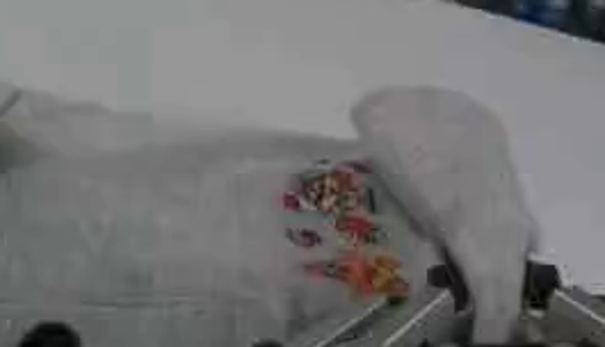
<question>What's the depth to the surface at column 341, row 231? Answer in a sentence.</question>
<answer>In camera coordinates, the surface at column 341, row 231 has a depth of 10.7 inches.</answer>
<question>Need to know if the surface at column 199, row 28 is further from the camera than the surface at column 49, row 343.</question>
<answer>Yes.</answer>
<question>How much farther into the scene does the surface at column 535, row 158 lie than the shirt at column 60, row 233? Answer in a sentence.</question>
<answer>The difference in camera distance, the surface at column 535, row 158 minus the shirt at column 60, row 233, is 6.0 inches.</answer>
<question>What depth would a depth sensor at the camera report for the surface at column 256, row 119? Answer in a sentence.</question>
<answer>The distance from the camera to the surface at column 256, row 119 is 14.5 inches.</answer>
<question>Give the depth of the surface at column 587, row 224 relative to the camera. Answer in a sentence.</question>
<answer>Seen from the camera, the surface at column 587, row 224 lies at a depth of 14.7 inches.</answer>
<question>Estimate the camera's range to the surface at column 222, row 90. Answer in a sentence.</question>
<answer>The surface at column 222, row 90 is at a depth of 15.0 inches.</answer>
